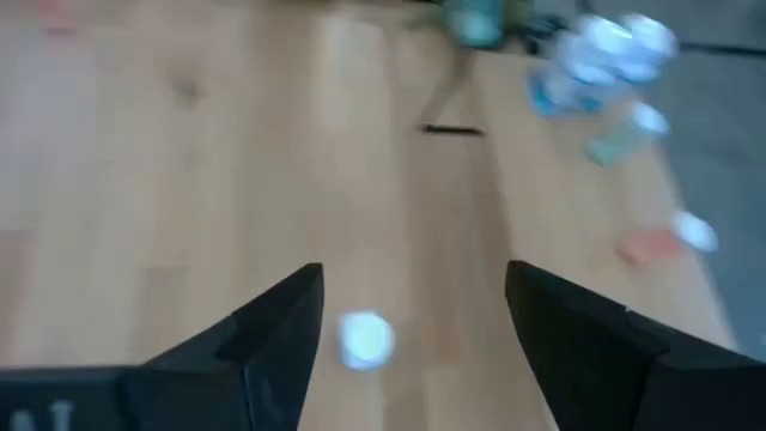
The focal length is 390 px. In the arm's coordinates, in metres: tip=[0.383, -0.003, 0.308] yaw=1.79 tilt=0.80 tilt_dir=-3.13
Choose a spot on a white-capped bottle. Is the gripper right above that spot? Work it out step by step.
White-capped bottle: at (364, 338)
Where the gripper would land: (329, 352)
Error right in the image ≈ 0.022 m
Error up in the image ≈ 0.006 m
Image right, in the arm's axes = (cos(yaw), sin(yaw)) = (cos(1.79), sin(1.79)) = (-0.217, 0.976)
Image up, in the arm's axes = (-sin(yaw), cos(yaw)) = (-0.976, -0.217)
Move = error right · image right + error up · image up = 0.022 · (-0.217, 0.976) + 0.006 · (-0.976, -0.217) = (-0.011, 0.020) m
Goal = tip + move = (0.383, -0.003) + (-0.011, 0.020) = (0.372, 0.017) m
Length of the move = √((-0.011)² + 0.020²) = 0.023 m
Lined up (within 0.02 m)? 0.023 ≥ 0.02, so no
